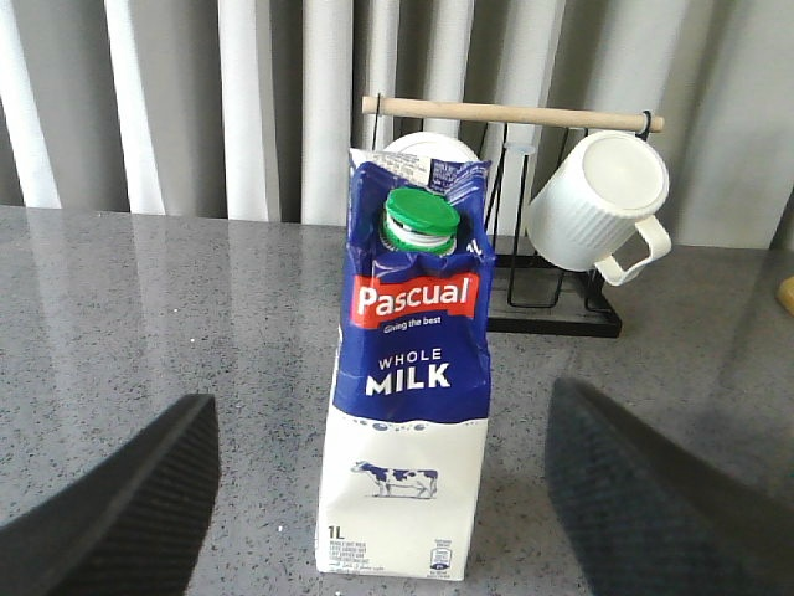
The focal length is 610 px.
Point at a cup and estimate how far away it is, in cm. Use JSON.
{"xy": [608, 189], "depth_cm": 44.2}
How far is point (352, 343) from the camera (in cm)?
23.6
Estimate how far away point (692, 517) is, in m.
0.070
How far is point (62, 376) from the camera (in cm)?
42.8
